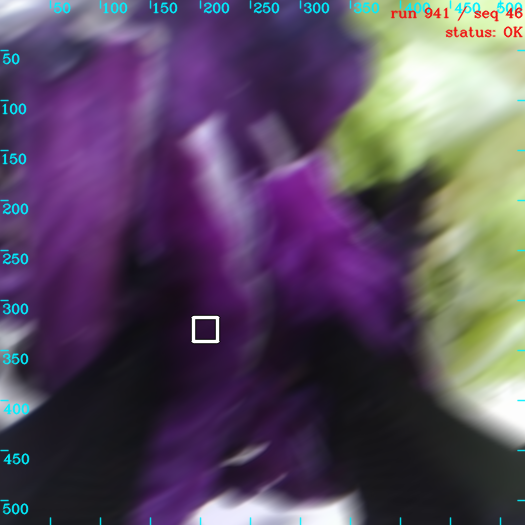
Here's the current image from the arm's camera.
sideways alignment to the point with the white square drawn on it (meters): left by 0.008
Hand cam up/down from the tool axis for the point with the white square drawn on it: up
